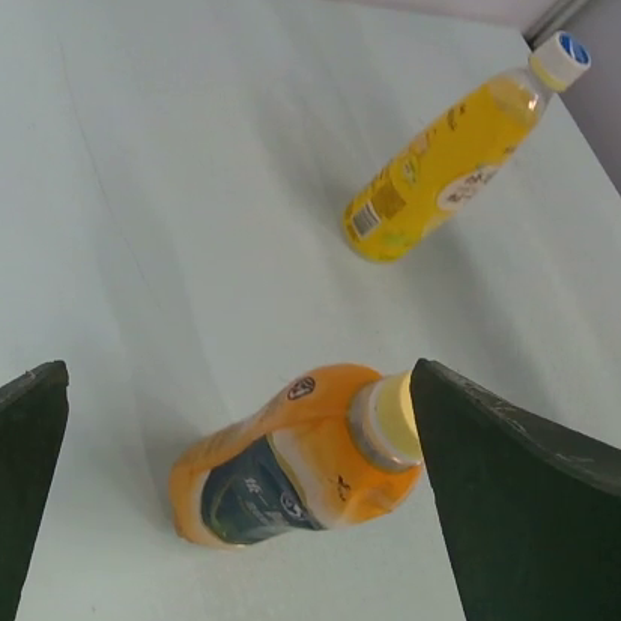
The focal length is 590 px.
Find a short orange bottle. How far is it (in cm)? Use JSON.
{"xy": [286, 463], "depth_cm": 23.8}
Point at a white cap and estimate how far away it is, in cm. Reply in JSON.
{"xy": [560, 57], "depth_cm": 35.8}
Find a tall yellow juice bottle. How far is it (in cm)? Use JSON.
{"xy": [444, 170], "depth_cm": 43.7}
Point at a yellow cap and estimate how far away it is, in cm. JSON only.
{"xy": [399, 418], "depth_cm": 19.7}
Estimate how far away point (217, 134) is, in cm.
52.0
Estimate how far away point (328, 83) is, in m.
0.614
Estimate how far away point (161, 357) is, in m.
0.408
